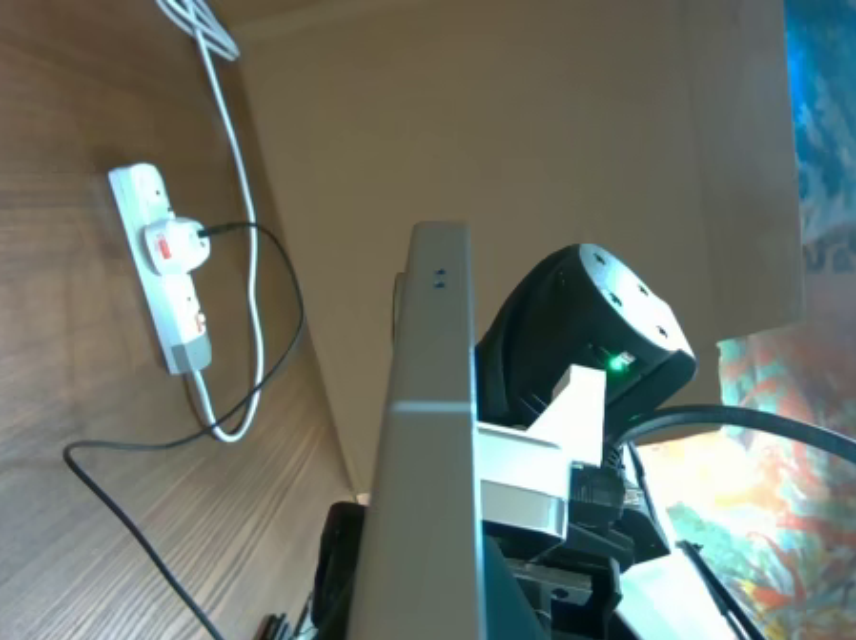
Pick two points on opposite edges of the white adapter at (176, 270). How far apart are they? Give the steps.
Actual size ≈ 20.2 cm
Edges: (144, 164), (206, 364)
Apparent size = √((206 − 144)² + (364 − 164)²) = 209 px
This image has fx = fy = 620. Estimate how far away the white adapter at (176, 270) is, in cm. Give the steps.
Distance = focal length × actual size ÷ apparent size = 620 × 20.2 ÷ 209 = 59.9 cm
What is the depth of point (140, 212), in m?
0.57
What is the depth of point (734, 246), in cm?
91.8
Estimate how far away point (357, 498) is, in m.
1.11
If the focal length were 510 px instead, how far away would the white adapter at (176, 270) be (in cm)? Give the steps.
Distance = focal length × actual size ÷ apparent size = 510 × 20.2 ÷ 209 = 49.3 cm
